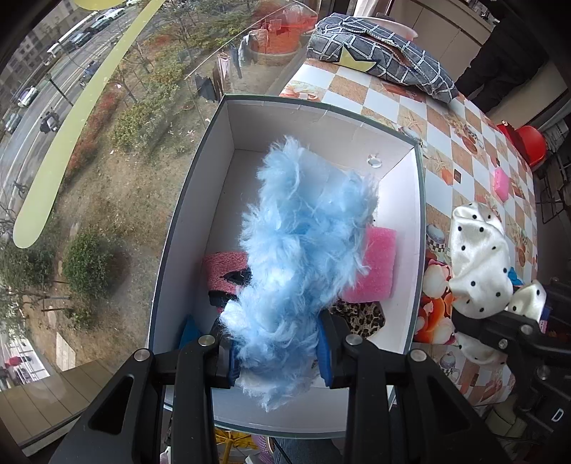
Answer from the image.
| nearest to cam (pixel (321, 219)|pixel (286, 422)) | Pixel (321, 219) |
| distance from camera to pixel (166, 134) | 1161 millimeters |
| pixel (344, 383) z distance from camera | 65 millimeters |
